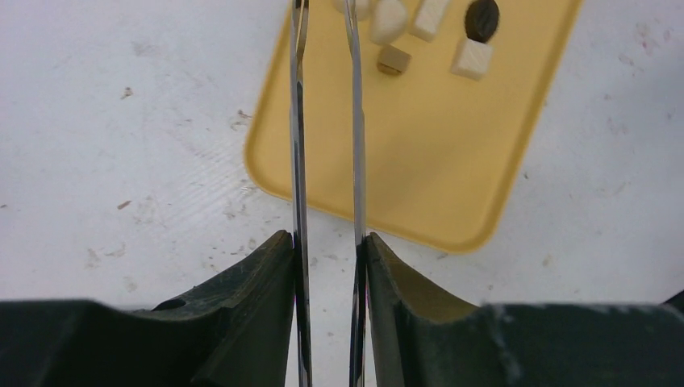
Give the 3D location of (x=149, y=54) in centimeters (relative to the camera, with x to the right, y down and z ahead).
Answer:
(-15.4, -11.6, 28.0)

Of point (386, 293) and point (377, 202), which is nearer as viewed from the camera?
point (386, 293)

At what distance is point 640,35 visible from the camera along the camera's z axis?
296mm

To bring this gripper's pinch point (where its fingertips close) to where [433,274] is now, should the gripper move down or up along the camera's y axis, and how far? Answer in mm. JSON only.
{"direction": "down", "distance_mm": 52}

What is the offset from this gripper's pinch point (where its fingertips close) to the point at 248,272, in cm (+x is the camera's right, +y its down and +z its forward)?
(-2.0, 0.4, -5.4)

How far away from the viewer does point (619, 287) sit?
12.63 inches

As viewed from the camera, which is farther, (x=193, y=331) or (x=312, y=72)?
(x=312, y=72)

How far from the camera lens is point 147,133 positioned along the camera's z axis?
0.942 ft

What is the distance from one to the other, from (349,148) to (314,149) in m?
0.03

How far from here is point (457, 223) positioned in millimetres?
305

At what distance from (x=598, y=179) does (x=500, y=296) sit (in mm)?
136

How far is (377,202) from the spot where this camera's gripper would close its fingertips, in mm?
156

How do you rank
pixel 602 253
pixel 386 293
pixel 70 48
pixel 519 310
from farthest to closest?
pixel 602 253, pixel 70 48, pixel 386 293, pixel 519 310

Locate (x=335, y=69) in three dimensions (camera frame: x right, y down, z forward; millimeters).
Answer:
(-3, -105, 286)

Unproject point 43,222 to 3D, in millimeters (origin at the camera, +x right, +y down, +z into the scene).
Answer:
(-251, 21, 291)

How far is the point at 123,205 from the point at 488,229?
31.2 centimetres

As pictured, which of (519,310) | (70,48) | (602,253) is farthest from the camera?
(602,253)

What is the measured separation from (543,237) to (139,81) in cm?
37.1

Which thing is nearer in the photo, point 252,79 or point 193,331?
point 193,331

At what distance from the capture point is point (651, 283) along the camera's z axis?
1.056 feet

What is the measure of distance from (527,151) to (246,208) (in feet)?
0.82

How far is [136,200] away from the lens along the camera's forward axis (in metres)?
0.29

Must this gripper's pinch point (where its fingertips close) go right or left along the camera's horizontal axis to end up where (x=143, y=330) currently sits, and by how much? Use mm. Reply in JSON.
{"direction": "left", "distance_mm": 19}

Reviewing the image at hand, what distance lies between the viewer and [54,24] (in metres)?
0.27

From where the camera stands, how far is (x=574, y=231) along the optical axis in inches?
12.32

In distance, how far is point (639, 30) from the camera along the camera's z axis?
11.64 inches

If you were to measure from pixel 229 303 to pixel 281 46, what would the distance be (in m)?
0.25
